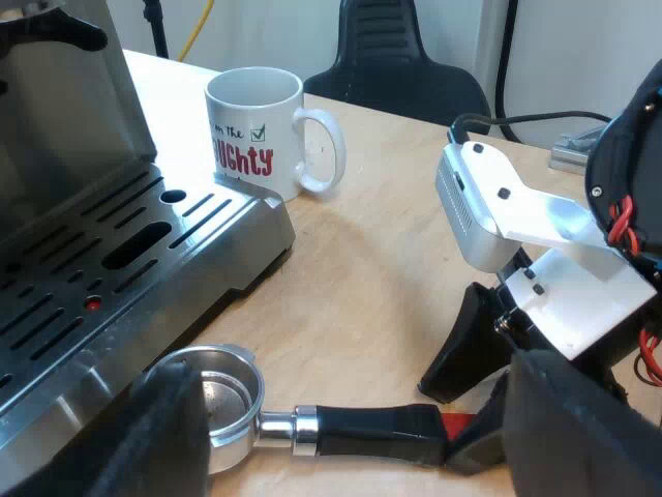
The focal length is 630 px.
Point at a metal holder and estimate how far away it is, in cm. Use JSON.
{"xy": [222, 398], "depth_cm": 33.1}
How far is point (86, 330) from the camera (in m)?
0.352
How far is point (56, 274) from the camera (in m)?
0.390
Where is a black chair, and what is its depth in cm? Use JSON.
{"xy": [388, 52], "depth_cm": 119.3}
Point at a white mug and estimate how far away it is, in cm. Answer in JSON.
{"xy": [264, 128], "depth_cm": 50.2}
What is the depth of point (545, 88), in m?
1.370
